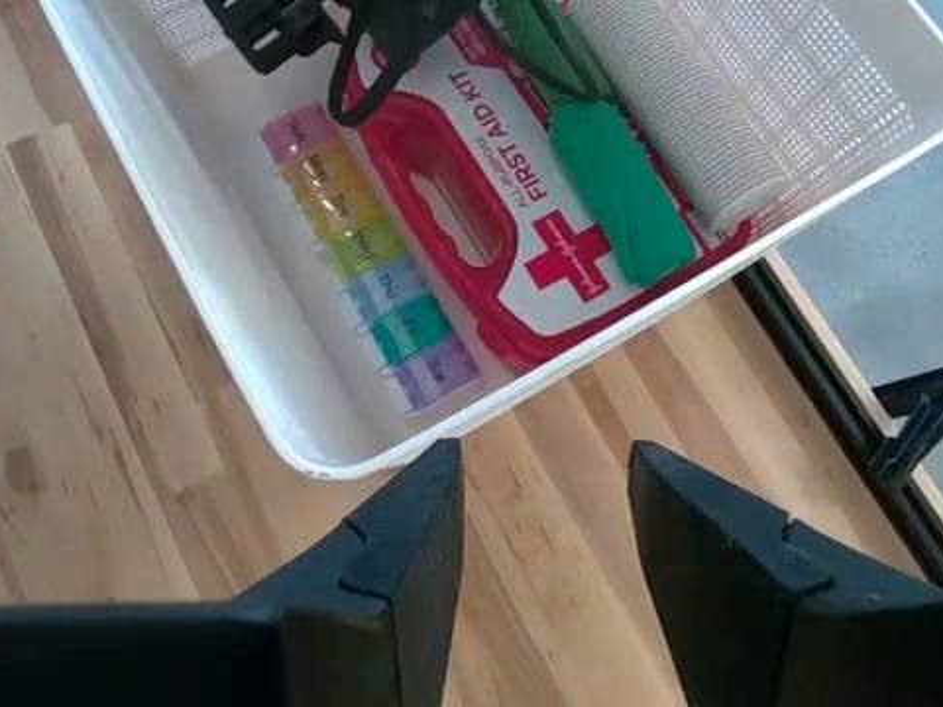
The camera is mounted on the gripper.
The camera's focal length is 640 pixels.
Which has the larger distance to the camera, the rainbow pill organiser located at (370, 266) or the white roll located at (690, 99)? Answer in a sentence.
Between the rainbow pill organiser located at (370, 266) and the white roll located at (690, 99), the one lying at greater depth is the rainbow pill organiser.

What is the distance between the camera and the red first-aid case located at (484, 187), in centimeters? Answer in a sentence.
Along the camera's viewing axis, the red first-aid case located at (484, 187) is 37.7 centimeters out.

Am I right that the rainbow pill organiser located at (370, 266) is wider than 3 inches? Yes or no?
no

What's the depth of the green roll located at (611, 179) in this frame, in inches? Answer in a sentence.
Measured from the camera, the green roll located at (611, 179) is 14.1 inches away.

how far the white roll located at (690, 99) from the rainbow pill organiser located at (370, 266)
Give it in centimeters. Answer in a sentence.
The rainbow pill organiser located at (370, 266) lies at a distance from the white roll located at (690, 99) of about 22.1 centimeters.

